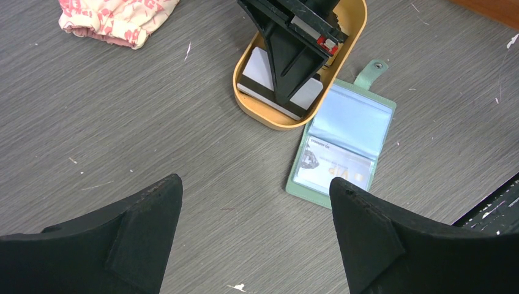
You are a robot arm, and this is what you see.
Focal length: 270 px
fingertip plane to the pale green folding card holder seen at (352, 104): 17.3 cm
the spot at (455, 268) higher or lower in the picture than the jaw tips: lower
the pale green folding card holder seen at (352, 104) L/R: right
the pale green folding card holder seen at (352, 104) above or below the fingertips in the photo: above
